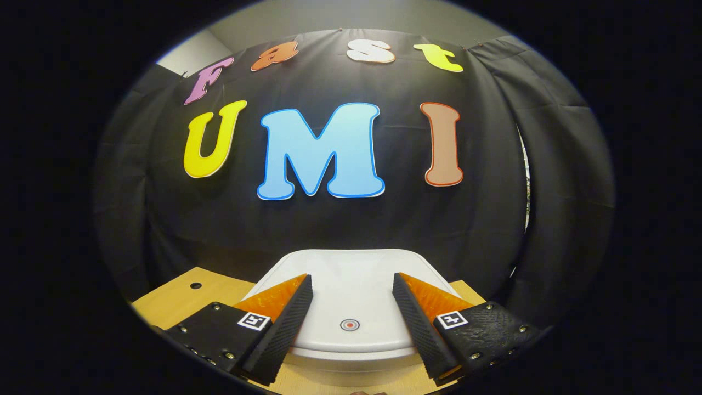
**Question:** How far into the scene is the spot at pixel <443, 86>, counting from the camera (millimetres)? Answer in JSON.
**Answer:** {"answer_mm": 429}

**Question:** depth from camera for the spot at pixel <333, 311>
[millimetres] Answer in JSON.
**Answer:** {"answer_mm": 132}

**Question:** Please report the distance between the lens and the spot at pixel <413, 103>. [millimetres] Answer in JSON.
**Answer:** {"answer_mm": 435}

